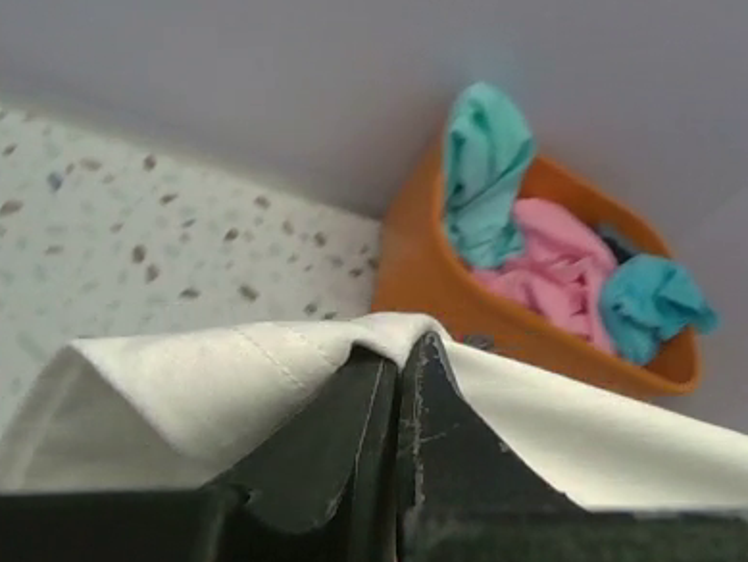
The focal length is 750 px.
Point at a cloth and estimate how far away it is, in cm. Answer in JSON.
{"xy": [491, 145], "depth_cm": 80.8}
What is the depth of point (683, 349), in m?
0.896
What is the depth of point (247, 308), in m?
0.748
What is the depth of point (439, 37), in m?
0.778
